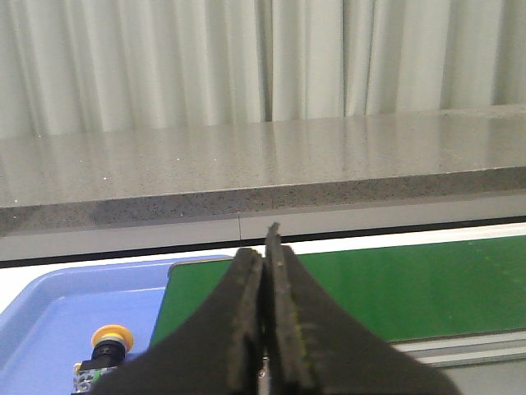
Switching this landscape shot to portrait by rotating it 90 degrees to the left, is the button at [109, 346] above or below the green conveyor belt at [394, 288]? Below.
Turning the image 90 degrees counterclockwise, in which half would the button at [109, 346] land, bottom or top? Bottom.
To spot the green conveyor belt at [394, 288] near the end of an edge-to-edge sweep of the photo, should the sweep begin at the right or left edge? Left.
